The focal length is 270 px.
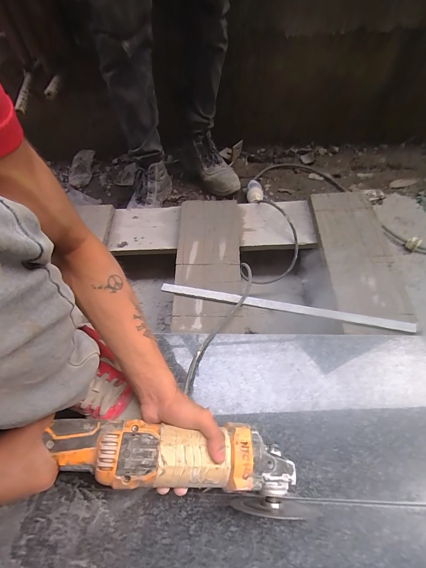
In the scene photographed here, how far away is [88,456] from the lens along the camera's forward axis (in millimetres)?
292

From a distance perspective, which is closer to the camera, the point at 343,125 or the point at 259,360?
the point at 259,360

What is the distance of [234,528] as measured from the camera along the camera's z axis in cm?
35.6

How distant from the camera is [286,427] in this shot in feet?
1.359

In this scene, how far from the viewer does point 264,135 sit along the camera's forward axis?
3.268ft

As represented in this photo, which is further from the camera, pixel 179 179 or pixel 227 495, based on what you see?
pixel 179 179

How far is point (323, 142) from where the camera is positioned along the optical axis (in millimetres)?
984

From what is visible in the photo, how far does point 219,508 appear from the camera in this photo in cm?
36.7

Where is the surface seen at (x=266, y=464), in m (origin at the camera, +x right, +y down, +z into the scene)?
(0.065, 0.218, 0.320)

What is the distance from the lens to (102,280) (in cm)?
33.6

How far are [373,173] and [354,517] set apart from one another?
1023 mm

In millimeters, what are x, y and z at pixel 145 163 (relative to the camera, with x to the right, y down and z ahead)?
(-200, -355, 780)

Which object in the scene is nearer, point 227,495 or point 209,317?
point 227,495

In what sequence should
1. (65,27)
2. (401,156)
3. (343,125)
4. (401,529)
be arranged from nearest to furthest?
(401,529)
(65,27)
(343,125)
(401,156)

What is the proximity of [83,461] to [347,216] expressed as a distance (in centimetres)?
67.9

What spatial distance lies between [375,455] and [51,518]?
1.545ft

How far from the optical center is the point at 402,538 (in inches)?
13.52

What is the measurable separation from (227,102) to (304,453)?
1.087m

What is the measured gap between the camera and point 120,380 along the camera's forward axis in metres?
0.411

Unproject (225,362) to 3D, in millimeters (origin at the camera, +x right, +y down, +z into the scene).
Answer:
(22, 139, 467)

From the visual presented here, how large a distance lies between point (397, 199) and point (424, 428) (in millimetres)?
712

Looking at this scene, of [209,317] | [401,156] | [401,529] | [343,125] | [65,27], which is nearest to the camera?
[401,529]

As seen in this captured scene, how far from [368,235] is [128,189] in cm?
75.7
